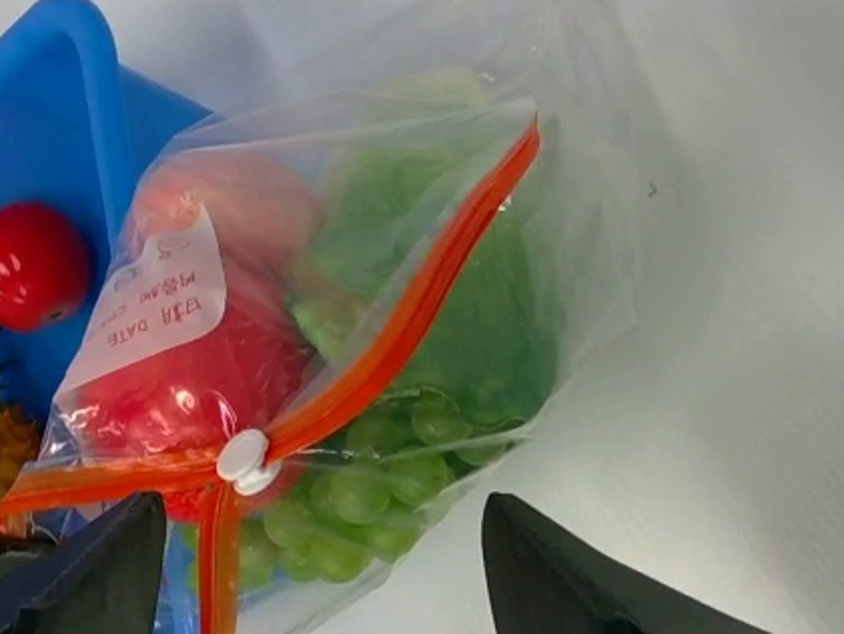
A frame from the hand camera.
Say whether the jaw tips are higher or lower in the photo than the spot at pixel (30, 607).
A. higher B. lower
A
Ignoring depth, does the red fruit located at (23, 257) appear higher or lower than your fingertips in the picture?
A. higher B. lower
A
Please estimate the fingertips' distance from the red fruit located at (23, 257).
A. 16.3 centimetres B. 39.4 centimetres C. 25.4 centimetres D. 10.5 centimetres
B
